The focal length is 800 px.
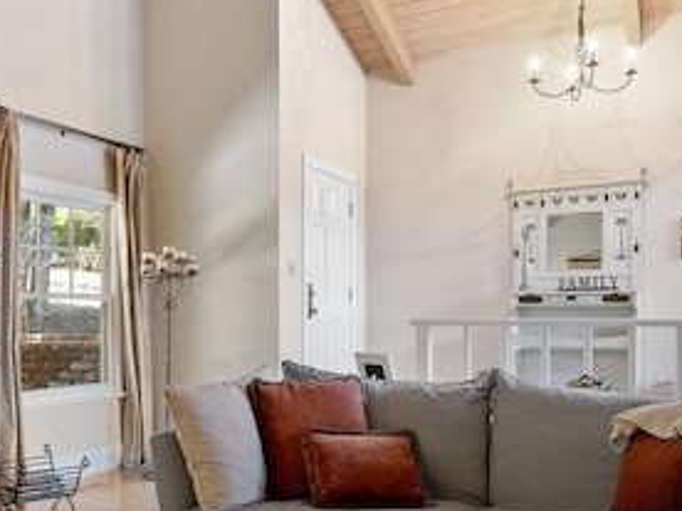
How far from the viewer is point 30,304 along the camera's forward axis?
478 centimetres

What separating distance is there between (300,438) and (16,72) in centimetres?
316

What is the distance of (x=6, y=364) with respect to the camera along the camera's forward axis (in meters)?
4.28

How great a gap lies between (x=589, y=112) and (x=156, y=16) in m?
3.35

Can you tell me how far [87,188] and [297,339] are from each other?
178 cm

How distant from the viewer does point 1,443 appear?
4.20 metres

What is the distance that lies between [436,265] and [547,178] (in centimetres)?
107

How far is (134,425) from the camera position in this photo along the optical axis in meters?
5.29

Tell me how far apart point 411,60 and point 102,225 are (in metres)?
3.09

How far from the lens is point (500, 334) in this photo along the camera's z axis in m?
6.71

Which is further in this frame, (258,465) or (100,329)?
(100,329)

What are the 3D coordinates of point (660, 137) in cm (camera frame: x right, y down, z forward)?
(227, -83, 645)

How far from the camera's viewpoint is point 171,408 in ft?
8.75

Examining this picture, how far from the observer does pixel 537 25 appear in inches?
259

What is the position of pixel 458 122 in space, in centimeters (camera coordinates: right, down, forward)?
(91, -106, 693)

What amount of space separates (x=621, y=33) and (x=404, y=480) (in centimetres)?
487

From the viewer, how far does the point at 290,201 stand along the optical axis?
5.61 metres

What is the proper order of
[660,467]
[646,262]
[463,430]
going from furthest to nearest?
[646,262], [463,430], [660,467]

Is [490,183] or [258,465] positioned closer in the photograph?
[258,465]

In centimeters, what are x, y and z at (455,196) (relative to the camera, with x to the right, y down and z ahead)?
(90, -46, 691)

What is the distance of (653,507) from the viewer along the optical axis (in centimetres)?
230

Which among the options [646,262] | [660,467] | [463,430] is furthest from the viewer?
[646,262]

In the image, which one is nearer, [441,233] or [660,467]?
[660,467]
